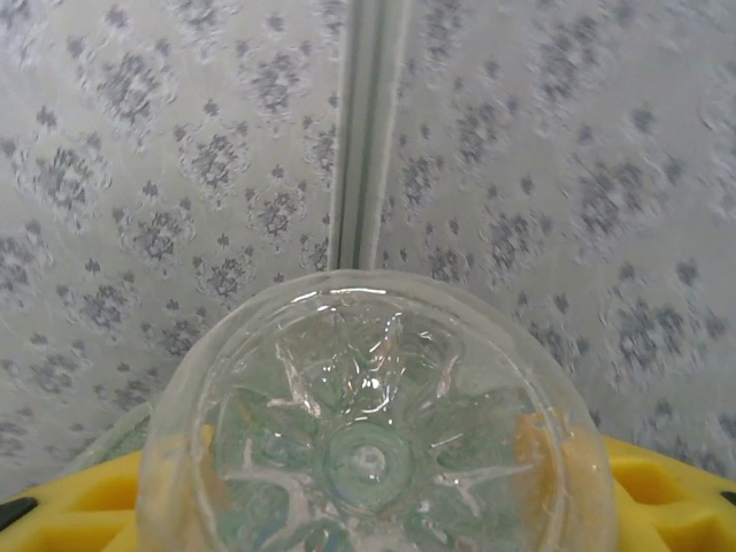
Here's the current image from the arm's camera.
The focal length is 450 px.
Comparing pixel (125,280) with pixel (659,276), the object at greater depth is pixel (125,280).
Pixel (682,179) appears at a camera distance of 9.1 inches.
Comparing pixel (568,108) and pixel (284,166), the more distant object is pixel (284,166).
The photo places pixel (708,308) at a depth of 9.2 inches.
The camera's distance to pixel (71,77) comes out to 12.3 inches.
